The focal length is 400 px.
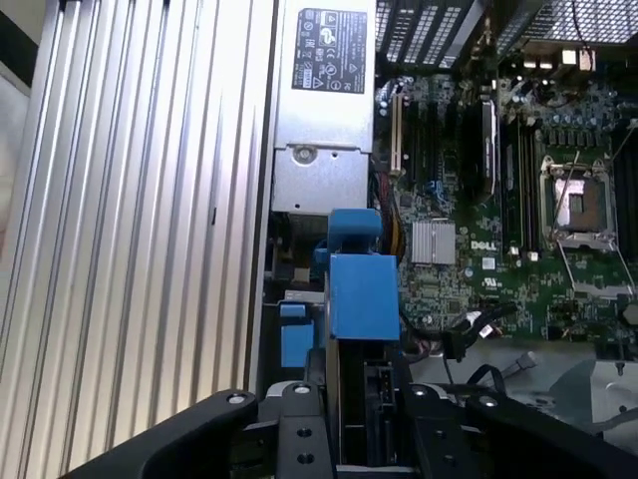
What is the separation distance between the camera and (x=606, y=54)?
0.411 m

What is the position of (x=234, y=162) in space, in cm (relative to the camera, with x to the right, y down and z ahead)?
(-9.4, -9.1, 43.6)

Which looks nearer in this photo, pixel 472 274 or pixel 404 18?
pixel 404 18

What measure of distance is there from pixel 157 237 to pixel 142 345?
114 millimetres

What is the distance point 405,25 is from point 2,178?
45.6cm

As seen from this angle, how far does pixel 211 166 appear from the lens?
43.4cm

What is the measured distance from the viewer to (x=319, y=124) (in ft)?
0.868

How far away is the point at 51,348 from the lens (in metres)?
0.397

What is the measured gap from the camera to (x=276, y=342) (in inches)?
10.25

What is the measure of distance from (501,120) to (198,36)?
352mm

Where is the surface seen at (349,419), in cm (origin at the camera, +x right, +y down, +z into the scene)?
(0.9, 5.1, 11.3)

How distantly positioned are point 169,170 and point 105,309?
162 millimetres

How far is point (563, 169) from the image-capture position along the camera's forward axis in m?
0.414

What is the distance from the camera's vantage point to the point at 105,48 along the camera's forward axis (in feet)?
1.463

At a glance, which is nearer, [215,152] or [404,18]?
[404,18]

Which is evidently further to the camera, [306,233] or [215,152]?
[215,152]

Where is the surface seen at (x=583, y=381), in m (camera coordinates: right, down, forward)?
(0.214, 0.111, 0.316)

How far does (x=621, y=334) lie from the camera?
15.46 inches

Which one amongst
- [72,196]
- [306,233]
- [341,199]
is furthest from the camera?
[72,196]

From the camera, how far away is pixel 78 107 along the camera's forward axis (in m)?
0.435

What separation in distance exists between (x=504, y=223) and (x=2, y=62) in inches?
30.30

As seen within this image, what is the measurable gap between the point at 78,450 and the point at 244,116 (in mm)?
385

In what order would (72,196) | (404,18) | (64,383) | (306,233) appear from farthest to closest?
(72,196), (64,383), (404,18), (306,233)
